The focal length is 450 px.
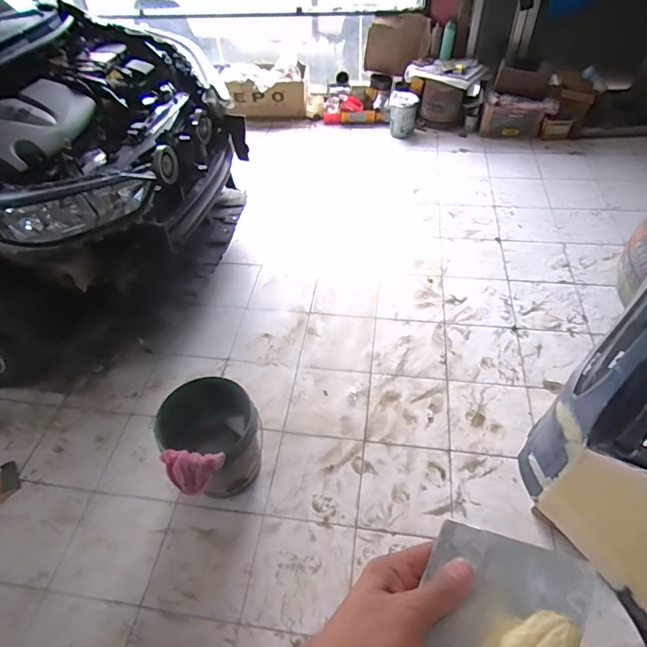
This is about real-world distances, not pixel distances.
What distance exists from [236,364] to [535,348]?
122.6 cm

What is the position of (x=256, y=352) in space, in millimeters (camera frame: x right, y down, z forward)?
(-278, 123, 1862)

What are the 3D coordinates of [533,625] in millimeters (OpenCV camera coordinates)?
(130, 188, 277)

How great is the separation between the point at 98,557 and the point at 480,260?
194.5 centimetres

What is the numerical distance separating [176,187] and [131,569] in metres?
1.320

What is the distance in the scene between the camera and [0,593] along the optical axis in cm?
125.0

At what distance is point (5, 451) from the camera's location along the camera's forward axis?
60.00 inches

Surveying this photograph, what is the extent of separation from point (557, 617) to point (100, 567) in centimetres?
142.1

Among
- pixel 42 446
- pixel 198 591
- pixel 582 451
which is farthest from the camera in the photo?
pixel 42 446

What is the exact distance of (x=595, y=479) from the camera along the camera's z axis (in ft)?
2.237

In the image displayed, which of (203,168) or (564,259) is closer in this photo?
(203,168)

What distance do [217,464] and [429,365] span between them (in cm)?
96.1

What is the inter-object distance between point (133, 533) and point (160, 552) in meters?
0.113

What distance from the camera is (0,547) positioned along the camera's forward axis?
140.0 centimetres

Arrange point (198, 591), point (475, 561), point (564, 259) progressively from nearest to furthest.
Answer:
point (475, 561)
point (198, 591)
point (564, 259)

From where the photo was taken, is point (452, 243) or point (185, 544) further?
point (452, 243)

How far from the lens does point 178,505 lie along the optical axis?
1.414 meters

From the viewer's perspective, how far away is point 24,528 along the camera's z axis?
142.3cm

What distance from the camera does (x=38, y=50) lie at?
6.582 feet

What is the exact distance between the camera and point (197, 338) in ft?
6.027

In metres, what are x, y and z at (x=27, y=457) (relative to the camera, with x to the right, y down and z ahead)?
(-1.032, 0.468, 1.553)

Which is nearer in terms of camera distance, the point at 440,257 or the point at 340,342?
the point at 340,342

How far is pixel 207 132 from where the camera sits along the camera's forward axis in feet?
6.598
